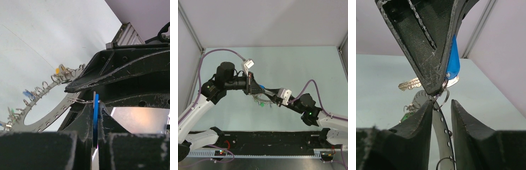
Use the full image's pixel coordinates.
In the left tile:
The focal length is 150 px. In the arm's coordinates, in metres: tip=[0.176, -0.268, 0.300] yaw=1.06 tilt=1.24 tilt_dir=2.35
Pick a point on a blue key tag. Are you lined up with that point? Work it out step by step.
Blue key tag: at (95, 113)
Where the gripper would land if it went straight down: (19, 118)
Error right in the picture ≈ -0.025 m, after correcting for the viewing angle (in raw pixels, the point is right of the landing spot)
Error up in the picture ≈ -0.012 m, after correcting for the viewing angle (in raw pixels, the point is above the landing spot)
Picture right, in the arm's axes = (cos(yaw), sin(yaw)) = (cos(1.06), sin(1.06)) = (0.489, 0.872)
Picture up, in the arm's axes = (-sin(yaw), cos(yaw)) = (-0.872, 0.489)
Move = error right · picture right + error up · picture up = -0.025 · (0.489, 0.872) + (-0.012) · (-0.872, 0.489) = (-0.002, -0.028) m
Goal = tip + move = (0.176, -0.268) + (-0.002, -0.028) = (0.174, -0.296) m
Distance to move = √((-0.002)² + (-0.028)²) = 0.028 m
Lined up (within 0.02 m)? 0.028 ≥ 0.02, so no
